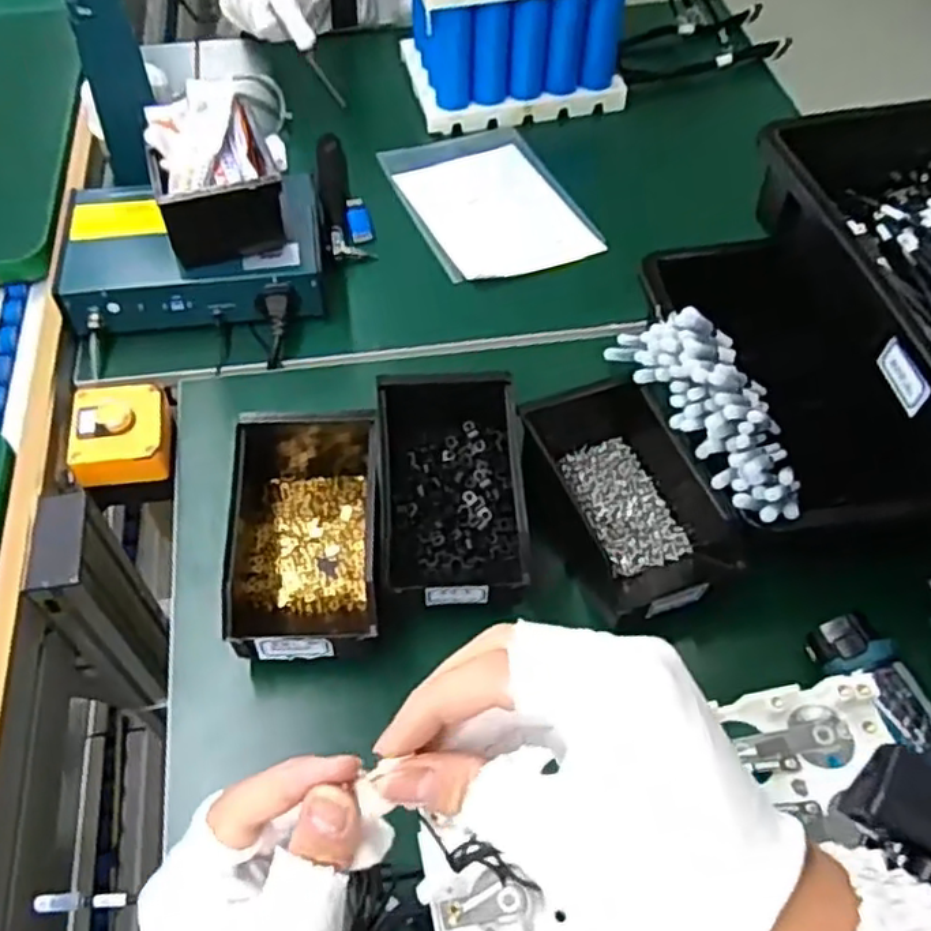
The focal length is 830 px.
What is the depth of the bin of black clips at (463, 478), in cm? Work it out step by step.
Edges: (447, 377), (457, 606)
True size ≈ 17.1 cm
Apparent size = √((457 - 447)² + (606 - 377)²) = 229 px
Depth = focal length · true size / apparent size = 830 · 17.1 / 229 = 62.0 cm
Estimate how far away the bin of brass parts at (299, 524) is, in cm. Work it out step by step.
Edges: (300, 420), (299, 662)
True size ≈ 17.6 cm
Apparent size = √((300 - 299)² + (662 - 420)²) = 242 px
Depth = focal length · true size / apparent size = 830 · 17.6 / 242 = 60.4 cm
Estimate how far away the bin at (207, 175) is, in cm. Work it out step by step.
Edges: (199, 80), (234, 261)
True size ≈ 16.5 cm
Apparent size = √((234 - 199)² + (261 - 80)²) = 184 px
Depth = focal length · true size / apparent size = 830 · 16.5 / 184 = 74.4 cm
